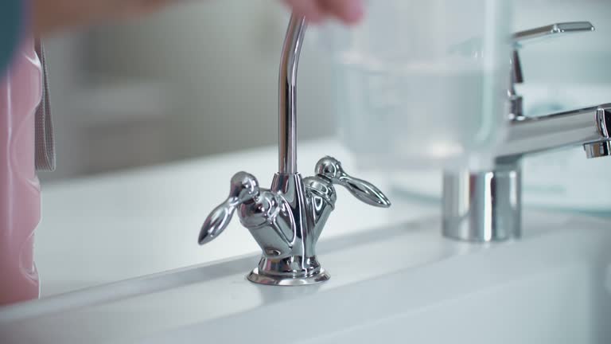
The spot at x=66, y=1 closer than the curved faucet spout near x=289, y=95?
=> yes
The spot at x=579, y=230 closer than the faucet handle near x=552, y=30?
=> no
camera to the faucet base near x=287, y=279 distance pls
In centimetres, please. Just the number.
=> 81.9
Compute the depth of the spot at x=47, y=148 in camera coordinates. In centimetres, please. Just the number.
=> 80.0
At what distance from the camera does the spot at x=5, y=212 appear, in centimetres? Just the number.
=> 75.6
